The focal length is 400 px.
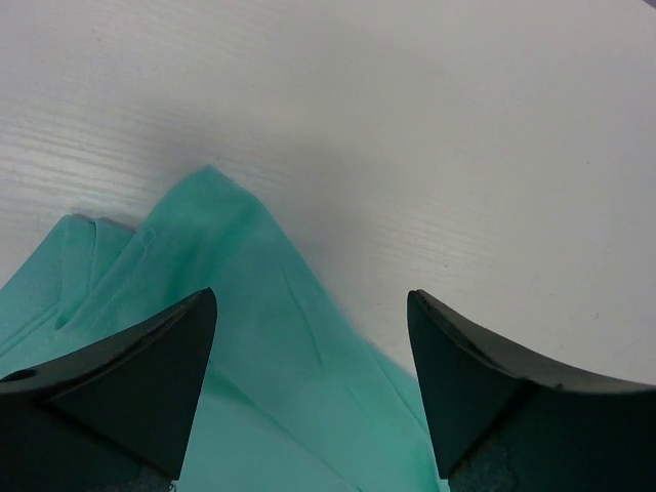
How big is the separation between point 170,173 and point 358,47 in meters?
0.113

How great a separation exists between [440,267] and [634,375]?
229 millimetres

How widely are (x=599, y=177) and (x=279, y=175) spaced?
0.228 meters

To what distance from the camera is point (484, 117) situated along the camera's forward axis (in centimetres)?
23.8

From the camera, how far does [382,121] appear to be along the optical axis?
0.710ft

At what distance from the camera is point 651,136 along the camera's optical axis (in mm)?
290

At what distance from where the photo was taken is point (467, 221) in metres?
0.247

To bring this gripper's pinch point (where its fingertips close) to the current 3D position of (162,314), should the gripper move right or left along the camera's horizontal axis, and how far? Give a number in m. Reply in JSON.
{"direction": "left", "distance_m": 0.042}

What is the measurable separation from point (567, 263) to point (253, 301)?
22.2cm

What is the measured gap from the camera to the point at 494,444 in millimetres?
74

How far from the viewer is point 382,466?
25.6cm

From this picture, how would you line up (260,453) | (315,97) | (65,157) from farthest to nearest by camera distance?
(260,453)
(315,97)
(65,157)

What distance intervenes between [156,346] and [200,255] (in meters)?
0.102

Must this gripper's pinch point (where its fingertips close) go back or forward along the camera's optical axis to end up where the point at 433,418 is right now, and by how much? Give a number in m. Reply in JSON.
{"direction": "back", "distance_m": 0.034}

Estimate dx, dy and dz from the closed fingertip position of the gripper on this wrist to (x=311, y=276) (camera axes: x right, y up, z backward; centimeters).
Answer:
(-0.3, 0.3, -6.8)

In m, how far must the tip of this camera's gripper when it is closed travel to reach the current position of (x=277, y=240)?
0.066

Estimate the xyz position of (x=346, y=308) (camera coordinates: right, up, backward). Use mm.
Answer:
(12, -32, -228)

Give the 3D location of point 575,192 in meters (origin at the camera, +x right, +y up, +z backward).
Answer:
(0.171, 0.040, -0.274)

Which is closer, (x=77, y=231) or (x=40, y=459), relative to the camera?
(x=40, y=459)

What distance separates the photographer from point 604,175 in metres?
0.281

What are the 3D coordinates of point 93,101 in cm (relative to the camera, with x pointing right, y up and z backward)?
(-9.9, 6.3, -17.0)

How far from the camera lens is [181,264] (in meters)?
0.192

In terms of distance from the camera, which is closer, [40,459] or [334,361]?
[40,459]

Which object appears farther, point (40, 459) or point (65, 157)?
point (65, 157)

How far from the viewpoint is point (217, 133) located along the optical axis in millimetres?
189

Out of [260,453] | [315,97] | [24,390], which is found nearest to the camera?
[24,390]
